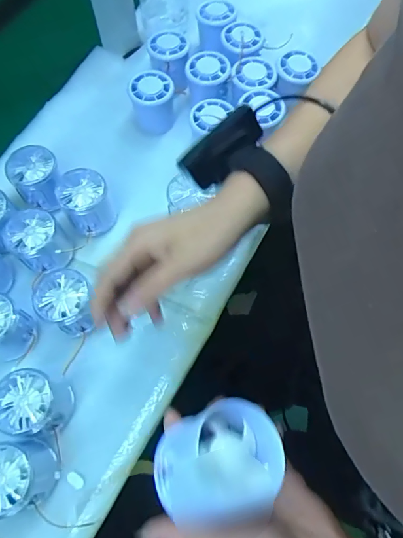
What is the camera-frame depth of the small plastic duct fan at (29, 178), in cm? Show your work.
Edge pixels: (33, 145), (33, 207)
Physical span parallel to the image plane ≈ 7.1 cm
Span in the image = 207 − 145 = 62 px
Focal length ≈ 400 px
Depth = focal length × physical span ÷ span in the image = 400 × 7.1 ÷ 62 = 45.8 cm
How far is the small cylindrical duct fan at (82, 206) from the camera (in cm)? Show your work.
Edge pixels: (73, 169), (100, 235)
Physical span parallel to the image plane ≈ 8.2 cm
Span in the image = √((100 − 73)² + (235 − 169)²) = 71 px
Depth = focal length × physical span ÷ span in the image = 400 × 8.2 ÷ 71 = 46.2 cm
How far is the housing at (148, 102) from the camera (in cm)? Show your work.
Edge pixels: (152, 70), (152, 134)
Physical span parallel to the image plane ≈ 8.2 cm
Span in the image = 134 − 70 = 64 px
Depth = focal length × physical span ÷ span in the image = 400 × 8.2 ÷ 64 = 51.2 cm
